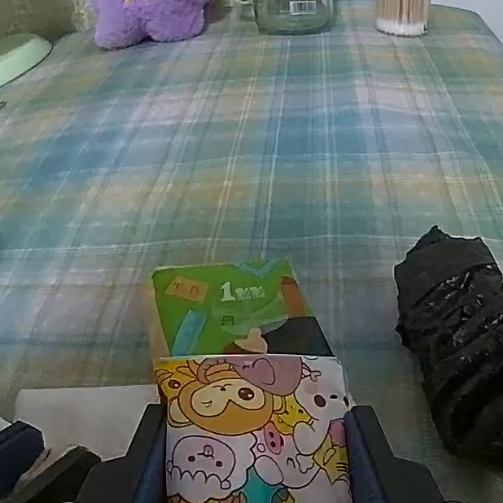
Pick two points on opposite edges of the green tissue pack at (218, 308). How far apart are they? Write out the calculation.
Real span ≈ 5.3 cm
Endpoints: (152, 310), (308, 306)
Span in the image = √((308 − 152)² + (310 − 306)²) = 156 px
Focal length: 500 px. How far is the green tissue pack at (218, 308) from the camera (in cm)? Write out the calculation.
Depth = focal length × real span ÷ span in the image = 500 × 5.3 ÷ 156 = 17.0 cm
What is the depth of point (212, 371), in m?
0.12
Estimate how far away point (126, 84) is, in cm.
39.9
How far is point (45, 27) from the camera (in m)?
0.56
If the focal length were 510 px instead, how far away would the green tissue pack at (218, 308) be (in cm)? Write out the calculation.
Depth = focal length × real span ÷ span in the image = 510 × 5.3 ÷ 156 = 17.3 cm
